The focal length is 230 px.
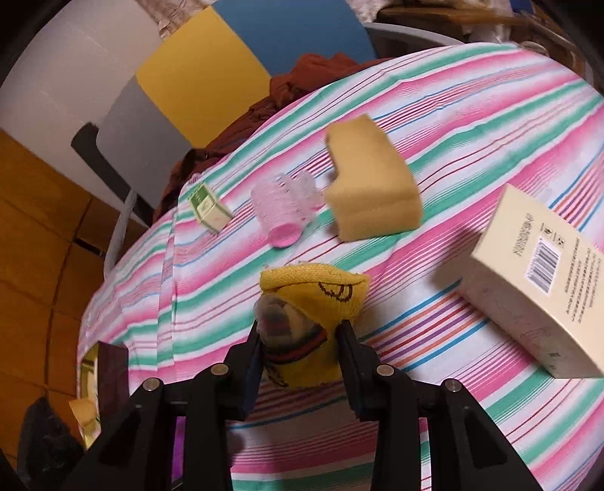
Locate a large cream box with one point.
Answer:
[544,280]

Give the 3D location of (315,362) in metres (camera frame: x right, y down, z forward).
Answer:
(0.007, 0.045, 0.100)

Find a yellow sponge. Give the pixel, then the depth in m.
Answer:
(372, 181), 0.118 m

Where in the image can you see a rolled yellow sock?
(313, 302)

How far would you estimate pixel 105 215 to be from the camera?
1.04m

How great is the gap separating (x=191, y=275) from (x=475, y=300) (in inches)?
9.78

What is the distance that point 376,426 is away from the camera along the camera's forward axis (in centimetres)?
10.2

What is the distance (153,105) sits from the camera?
0.55 metres

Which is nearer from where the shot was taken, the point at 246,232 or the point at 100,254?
the point at 246,232

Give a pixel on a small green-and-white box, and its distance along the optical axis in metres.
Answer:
[210,210], 0.217 metres

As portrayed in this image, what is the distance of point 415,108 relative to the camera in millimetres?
180

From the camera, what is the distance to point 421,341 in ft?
0.37

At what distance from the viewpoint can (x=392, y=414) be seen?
0.05 metres

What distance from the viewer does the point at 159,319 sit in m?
0.24

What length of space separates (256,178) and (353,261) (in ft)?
0.52

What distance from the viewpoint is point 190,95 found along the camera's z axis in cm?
55.8

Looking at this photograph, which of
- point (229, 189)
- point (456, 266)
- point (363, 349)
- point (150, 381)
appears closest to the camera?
point (150, 381)

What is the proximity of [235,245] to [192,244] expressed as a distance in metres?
0.07

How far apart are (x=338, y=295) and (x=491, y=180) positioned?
0.15 meters

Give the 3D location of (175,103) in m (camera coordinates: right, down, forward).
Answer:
(-0.428, -0.552, 0.566)

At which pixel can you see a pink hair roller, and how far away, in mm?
[285, 212], 165 mm

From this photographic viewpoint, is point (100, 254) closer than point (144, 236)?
No
